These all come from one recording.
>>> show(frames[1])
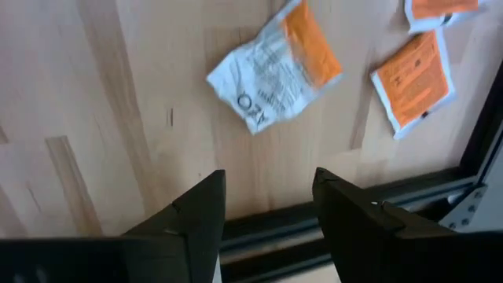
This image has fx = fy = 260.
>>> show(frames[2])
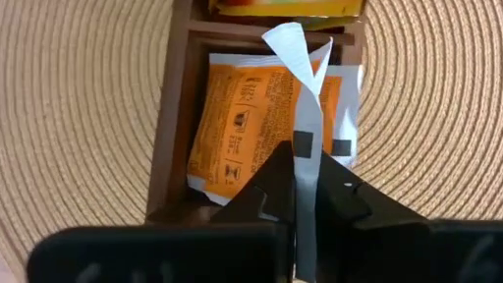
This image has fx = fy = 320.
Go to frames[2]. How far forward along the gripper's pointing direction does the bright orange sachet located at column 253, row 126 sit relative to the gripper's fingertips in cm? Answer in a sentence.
Projected onto the approach axis, the distance from the fingertips to the bright orange sachet located at column 253, row 126 comes to 2.0 centimetres.
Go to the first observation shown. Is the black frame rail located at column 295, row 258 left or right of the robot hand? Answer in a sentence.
The black frame rail located at column 295, row 258 is positioned to the gripper's right.
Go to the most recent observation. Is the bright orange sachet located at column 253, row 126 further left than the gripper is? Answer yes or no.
Yes.
